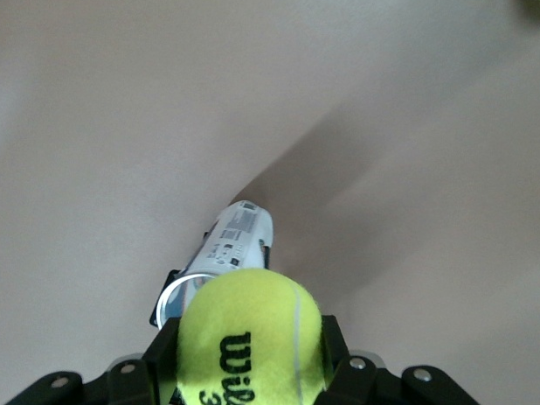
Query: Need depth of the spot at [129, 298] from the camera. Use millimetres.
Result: 507 millimetres
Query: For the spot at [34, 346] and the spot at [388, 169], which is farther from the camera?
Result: the spot at [34, 346]
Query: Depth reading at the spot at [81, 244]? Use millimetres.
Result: 480 millimetres
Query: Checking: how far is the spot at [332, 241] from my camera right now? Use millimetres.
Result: 442 millimetres
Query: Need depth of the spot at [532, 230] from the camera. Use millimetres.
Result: 407 millimetres
